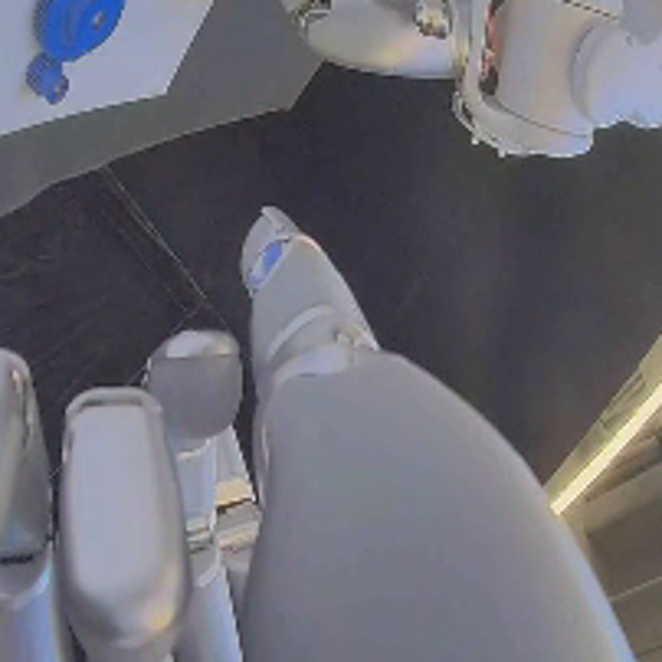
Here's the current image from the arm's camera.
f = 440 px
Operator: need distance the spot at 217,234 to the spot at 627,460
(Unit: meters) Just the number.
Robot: 2.930
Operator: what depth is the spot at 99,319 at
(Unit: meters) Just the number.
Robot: 0.747
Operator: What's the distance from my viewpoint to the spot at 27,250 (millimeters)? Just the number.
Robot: 644
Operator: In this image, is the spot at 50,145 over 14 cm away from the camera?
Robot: Yes
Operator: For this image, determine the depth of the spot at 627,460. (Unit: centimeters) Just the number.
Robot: 257.8
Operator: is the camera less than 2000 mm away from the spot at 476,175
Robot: Yes
